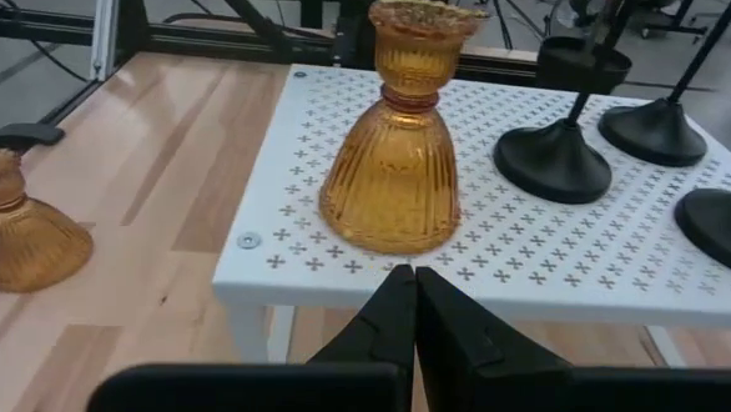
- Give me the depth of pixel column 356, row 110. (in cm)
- 27.0 cm
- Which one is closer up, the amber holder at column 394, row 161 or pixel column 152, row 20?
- the amber holder at column 394, row 161
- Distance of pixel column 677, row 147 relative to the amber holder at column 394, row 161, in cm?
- 21.1 cm
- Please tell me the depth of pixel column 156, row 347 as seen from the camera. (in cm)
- 27.2 cm
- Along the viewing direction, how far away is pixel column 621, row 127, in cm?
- 26.8 cm
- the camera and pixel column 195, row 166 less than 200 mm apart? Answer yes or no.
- no
